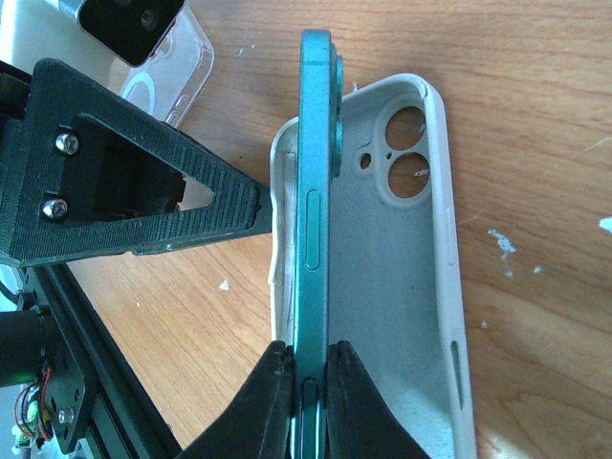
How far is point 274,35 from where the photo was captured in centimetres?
18.8

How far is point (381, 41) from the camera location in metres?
0.147

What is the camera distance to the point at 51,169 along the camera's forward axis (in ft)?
0.381

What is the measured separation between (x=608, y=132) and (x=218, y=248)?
168mm

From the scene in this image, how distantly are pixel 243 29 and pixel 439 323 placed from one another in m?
0.184

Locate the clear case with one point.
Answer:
(177,72)

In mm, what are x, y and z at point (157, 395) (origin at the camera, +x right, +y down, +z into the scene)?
(-91, 103, 229)

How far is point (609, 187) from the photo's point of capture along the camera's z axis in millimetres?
97

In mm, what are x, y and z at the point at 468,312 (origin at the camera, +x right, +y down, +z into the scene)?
(51, 27, 117)

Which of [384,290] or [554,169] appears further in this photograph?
[384,290]

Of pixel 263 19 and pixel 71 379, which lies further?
pixel 71 379

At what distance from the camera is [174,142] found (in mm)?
122

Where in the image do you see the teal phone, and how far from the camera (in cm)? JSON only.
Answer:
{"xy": [316, 191], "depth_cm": 8.7}

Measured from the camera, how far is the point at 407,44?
0.139 m

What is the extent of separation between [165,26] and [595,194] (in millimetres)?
179

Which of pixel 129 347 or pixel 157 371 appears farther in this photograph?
pixel 129 347

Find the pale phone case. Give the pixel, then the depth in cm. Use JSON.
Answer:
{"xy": [412, 287], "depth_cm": 12.6}

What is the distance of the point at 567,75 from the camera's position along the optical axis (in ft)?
0.346

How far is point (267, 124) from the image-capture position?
0.186 m

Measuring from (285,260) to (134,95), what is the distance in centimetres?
18.9
